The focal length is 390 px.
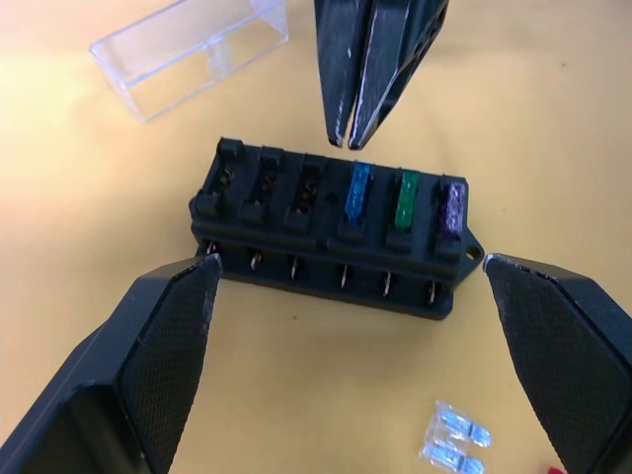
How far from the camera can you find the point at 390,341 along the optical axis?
0.443ft

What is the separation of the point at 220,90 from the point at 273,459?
163 mm

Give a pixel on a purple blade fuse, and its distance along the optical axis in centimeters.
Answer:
(449,209), 12.6 centimeters

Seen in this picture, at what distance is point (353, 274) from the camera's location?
0.453ft

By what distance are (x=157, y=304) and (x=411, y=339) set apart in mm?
93

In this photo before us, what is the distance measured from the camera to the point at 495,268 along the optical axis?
96 mm

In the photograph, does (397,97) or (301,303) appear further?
(301,303)

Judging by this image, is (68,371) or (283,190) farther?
(283,190)

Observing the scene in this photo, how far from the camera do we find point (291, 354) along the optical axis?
0.133m

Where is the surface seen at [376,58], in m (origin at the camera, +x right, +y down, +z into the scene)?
(0.015, -0.044, 0.096)

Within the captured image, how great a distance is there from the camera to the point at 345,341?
5.34 inches

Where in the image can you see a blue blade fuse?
[358, 191]

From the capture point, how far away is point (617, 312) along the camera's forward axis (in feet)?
0.216

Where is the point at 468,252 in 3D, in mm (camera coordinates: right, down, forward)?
(59, 7, 150)

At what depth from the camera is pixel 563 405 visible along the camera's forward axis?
0.071 meters

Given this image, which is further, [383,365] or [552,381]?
[383,365]

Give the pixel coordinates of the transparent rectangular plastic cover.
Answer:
(193,51)

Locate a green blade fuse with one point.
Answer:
(405,198)

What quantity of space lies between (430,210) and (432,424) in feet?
0.222

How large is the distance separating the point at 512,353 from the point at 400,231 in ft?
0.159

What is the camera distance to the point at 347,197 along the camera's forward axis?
132mm
